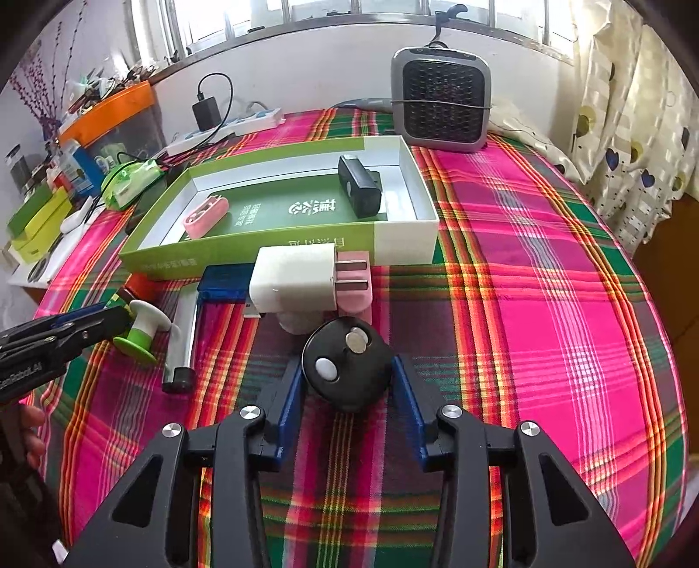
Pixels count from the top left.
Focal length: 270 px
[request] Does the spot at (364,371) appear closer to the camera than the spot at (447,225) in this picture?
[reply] Yes
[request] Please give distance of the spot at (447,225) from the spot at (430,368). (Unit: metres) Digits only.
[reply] 0.114
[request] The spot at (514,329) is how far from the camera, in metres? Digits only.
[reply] 0.131
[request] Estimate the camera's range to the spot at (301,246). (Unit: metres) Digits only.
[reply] 0.131
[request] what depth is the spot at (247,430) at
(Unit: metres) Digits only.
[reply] 0.068
